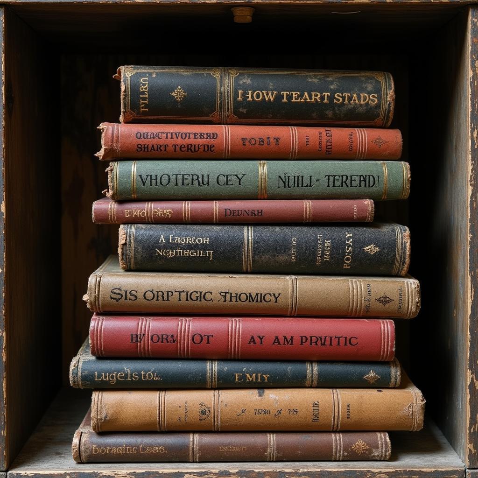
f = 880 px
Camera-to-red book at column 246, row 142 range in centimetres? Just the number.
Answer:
56.1
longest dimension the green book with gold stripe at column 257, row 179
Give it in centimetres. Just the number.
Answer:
19.1
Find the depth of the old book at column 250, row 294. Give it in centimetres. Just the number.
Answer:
55.4
